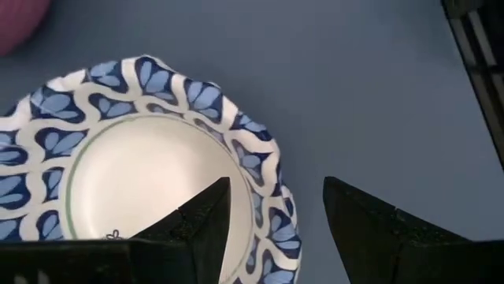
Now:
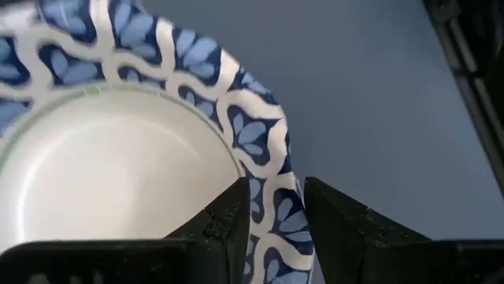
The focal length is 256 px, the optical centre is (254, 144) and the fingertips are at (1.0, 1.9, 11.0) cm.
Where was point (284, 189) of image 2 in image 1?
[275, 208]
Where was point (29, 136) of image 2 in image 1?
[88, 153]
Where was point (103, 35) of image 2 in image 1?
[133, 87]
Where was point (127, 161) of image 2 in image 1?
[162, 169]
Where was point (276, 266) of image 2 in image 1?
[269, 264]
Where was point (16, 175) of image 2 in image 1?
[83, 182]
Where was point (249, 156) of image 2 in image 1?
[251, 176]
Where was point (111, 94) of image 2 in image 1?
[144, 119]
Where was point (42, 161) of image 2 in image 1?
[100, 172]
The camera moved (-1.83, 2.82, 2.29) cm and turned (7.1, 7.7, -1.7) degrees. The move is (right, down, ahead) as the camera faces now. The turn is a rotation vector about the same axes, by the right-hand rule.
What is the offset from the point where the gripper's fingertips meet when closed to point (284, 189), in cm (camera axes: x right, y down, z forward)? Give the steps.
Match in image 1: (275, 208)
Lens distortion: small
Without the rotation = (275, 208) rotated by (-7.1, -7.7, 1.7) degrees = (238, 243)
Disparity in y = 243 - 189 = 54 px
Pixels from centre = 243 - 144 = 99 px
Depth = (focal length × move down - pixels from centre × move ahead) / disparity = (256 × 2.82 - 99 × 2.29) / 54 = (721.92 - 226.71) / 54 = 495.21 / 54 = 9.2 cm
Right of the camera = (x - centre x) × depth / focal length = (284 - 254) × 9.2 / 256 = 1.1 cm
Down from the camera = (y - centre y) × depth / focal length = (189 - 144) × 9.2 / 256 = 1.6 cm
Offset = (right, down, depth) - fingertips = (1.1, 1.6, 9.2) - (1.0, 1.9, 11.0) = (0.1, -0.3, -1.8) cm
Between the fingers? yes
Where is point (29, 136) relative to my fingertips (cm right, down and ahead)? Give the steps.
Match in image 1: (88, 153)
Lens distortion: small
Without the rotation = (88, 153) rotated by (-7.1, -7.7, 1.7) degrees = (31, 182)
Disparity in y = 182 - 136 = 46 px
Pixels from centre = 182 - 144 = 38 px
Depth = (focal length × move down - pixels from centre × move ahead) / disparity = (256 × 2.82 - 38 × 2.29) / 46 = (721.92 - 87.02) / 46 = 634.9 / 46 = 13.8 cm
Right of the camera ≈ -12.3 cm
Down from the camera ≈ -0.5 cm
Offset = (right, down, depth) - fingertips = (-12.3, -0.5, 13.8) - (1.0, 1.9, 11.0) = (-13.3, -2.4, 2.8) cm
Between the fingers? no
